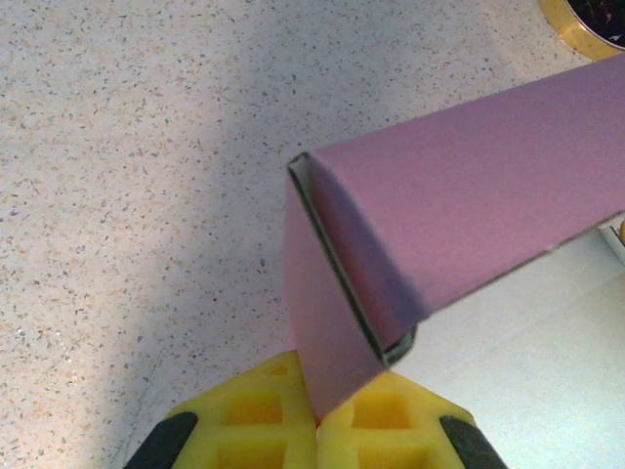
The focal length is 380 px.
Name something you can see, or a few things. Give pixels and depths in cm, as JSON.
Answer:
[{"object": "paper box", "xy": [469, 195], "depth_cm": 5.5}]

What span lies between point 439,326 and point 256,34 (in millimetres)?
243

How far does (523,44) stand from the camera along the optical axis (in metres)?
0.333

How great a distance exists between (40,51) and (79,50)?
2.4 centimetres

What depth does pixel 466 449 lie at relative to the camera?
0.054m

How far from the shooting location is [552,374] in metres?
0.184

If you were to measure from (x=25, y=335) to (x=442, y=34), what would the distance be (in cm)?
38.0

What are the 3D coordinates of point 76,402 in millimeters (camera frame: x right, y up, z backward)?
(-150, -107, -240)

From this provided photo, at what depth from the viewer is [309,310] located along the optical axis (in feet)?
0.217

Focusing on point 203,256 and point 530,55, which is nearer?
point 203,256

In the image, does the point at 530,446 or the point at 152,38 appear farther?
the point at 152,38

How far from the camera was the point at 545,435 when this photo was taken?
0.177 m

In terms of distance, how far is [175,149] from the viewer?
26.6 cm

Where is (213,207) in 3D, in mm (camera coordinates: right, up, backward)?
(-70, 18, -268)

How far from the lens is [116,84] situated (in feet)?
0.857

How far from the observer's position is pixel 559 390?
0.183 metres

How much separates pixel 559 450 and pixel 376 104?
0.811ft
